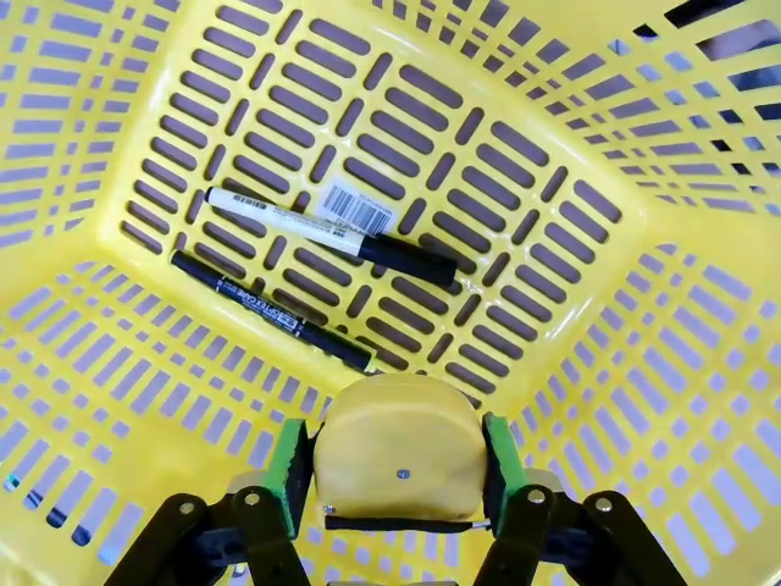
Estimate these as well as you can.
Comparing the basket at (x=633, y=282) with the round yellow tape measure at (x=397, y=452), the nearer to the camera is the round yellow tape measure.
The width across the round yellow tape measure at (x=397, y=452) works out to 4.9 cm.
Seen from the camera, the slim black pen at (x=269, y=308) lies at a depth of 23.8 cm.
